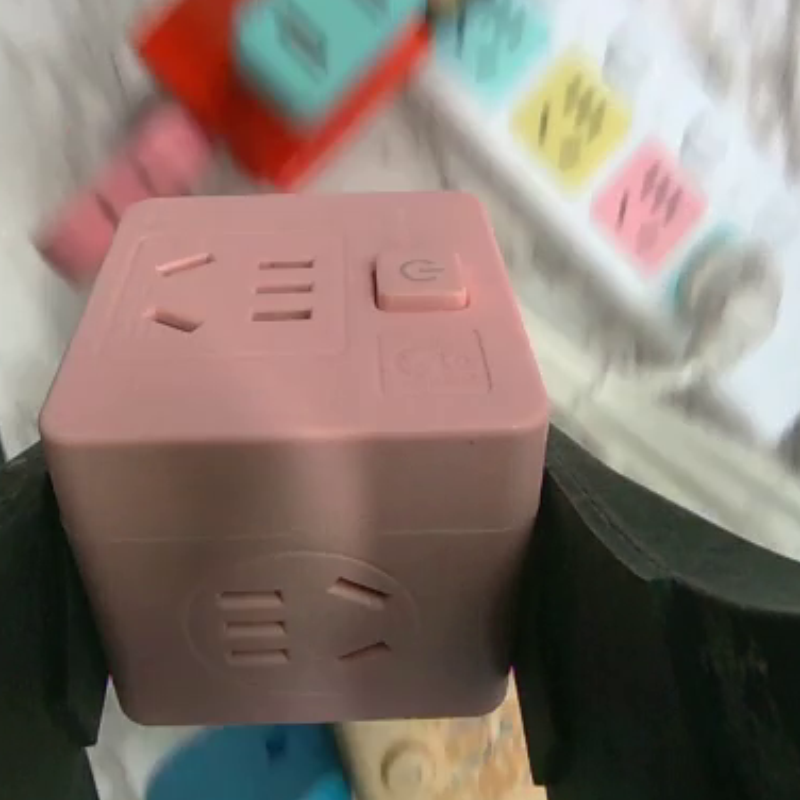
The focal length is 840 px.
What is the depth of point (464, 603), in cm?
10.8
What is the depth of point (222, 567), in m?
0.103
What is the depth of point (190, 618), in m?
0.108
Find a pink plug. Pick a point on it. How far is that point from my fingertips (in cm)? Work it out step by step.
Where the fingertips would meet: at (314, 419), depth ≈ 14.9 cm
Pink plug: at (292, 422), depth ≈ 9.2 cm
Forward = object depth − fingertip depth = 9.2 − 14.9 = -5.7 cm
Right of the fingertips ≈ 0.0 cm
Down from the fingertips ≈ -0.7 cm
Total distance = √(forward² + right² + down²) = √((-5.7)² + 0.0² + (-0.7)²) = 5.7 cm
